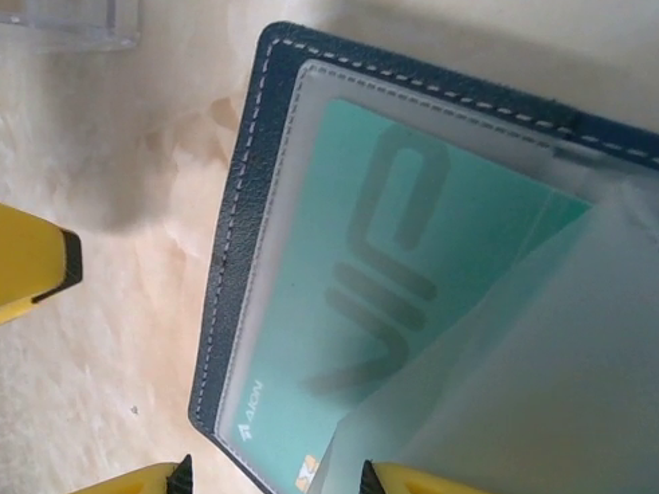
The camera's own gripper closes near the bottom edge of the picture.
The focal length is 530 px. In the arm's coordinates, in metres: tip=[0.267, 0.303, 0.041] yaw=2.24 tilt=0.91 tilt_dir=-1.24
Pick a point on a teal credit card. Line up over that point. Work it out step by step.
Teal credit card: at (411, 223)
Spot straight below the gripper: (338, 459)
Error right in the picture ≈ 0.012 m
Error up in the picture ≈ 0.046 m
Picture right, in the arm's axes = (cos(yaw), sin(yaw)) = (cos(2.24), sin(2.24)) = (-0.620, 0.784)
Picture up, in the arm's axes = (-sin(yaw), cos(yaw)) = (-0.784, -0.620)
Move = error right * picture right + error up * picture up = 0.012 * (-0.620, 0.784) + 0.046 * (-0.784, -0.620) = (-0.044, -0.019) m
Target = tip + move = (0.267, 0.303) + (-0.044, -0.019) = (0.223, 0.284) m
Length of the move = sqrt((-0.044)^2 + (-0.019)^2) = 0.048 m
Already lined up (within 0.02 m)? 0.048 >= 0.02, so no
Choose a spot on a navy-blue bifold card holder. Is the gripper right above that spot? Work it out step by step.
Navy-blue bifold card holder: at (393, 179)
Spot straight below the gripper: (338, 459)
Error right in the picture ≈ 0.009 m
Error up in the picture ≈ 0.054 m
Picture right, in the arm's axes = (cos(yaw), sin(yaw)) = (cos(2.24), sin(2.24)) = (-0.620, 0.784)
Picture up, in the arm's axes = (-sin(yaw), cos(yaw)) = (-0.784, -0.620)
Move = error right * picture right + error up * picture up = 0.009 * (-0.620, 0.784) + 0.054 * (-0.784, -0.620) = (-0.048, -0.026) m
Target = tip + move = (0.267, 0.303) + (-0.048, -0.026) = (0.219, 0.277) m
Length of the move = sqrt((-0.048)^2 + (-0.026)^2) = 0.055 m
Lined up (within 0.02 m)? 0.055 >= 0.02, so no
